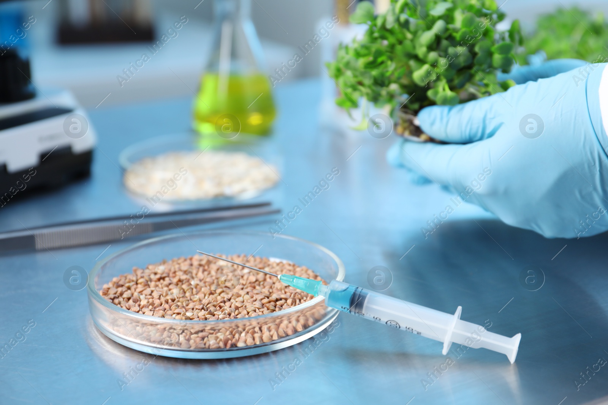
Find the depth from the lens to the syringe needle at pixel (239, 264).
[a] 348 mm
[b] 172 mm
[a] 348 mm
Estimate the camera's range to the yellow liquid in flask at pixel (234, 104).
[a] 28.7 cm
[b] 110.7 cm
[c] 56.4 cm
[c] 56.4 cm
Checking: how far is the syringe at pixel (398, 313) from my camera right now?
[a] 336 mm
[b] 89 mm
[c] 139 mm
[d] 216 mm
[a] 336 mm
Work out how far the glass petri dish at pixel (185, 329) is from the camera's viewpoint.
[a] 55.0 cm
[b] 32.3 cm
[b] 32.3 cm
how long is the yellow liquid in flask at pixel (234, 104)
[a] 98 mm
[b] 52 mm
[b] 52 mm
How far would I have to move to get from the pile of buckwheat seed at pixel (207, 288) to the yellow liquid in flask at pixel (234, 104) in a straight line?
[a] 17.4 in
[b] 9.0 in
[b] 9.0 in
